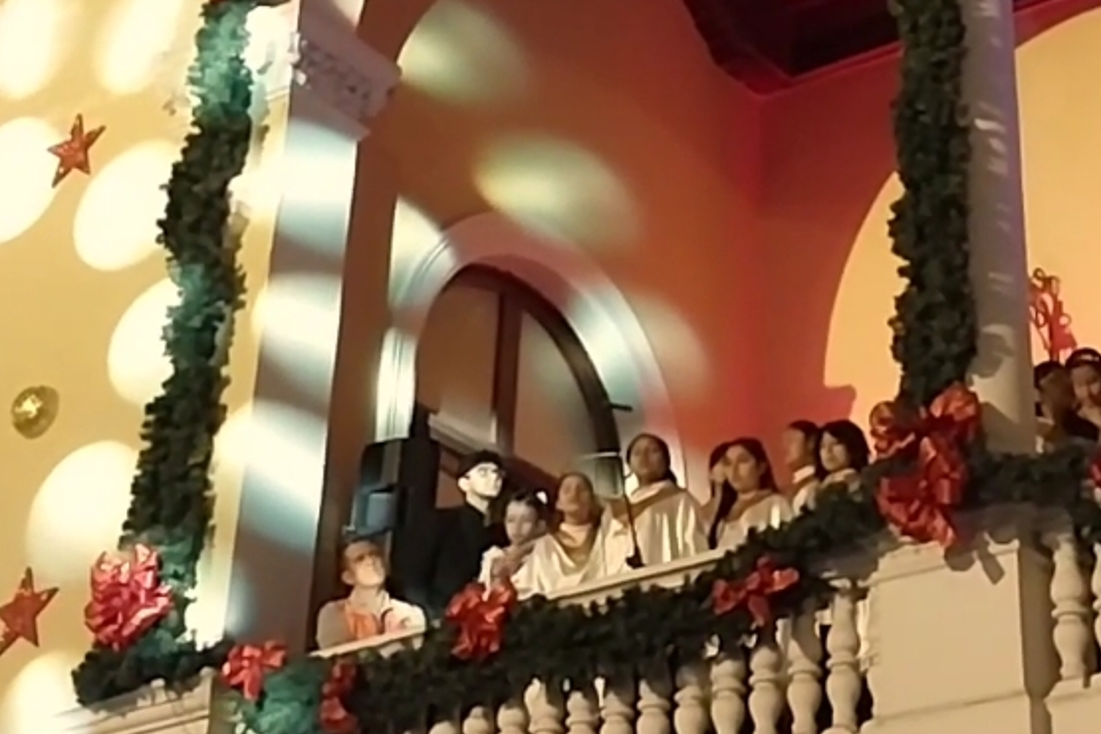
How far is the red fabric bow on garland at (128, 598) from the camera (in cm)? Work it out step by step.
Opposite edges: (126, 548), (126, 649)
True span ≈ 30.9 cm
Span in pixels = 649 - 548 = 101 px
Focal length ≈ 2620 px
Distance = focal length * true span / span in pixels = 2620 * 30.9 / 101 = 801.6 cm
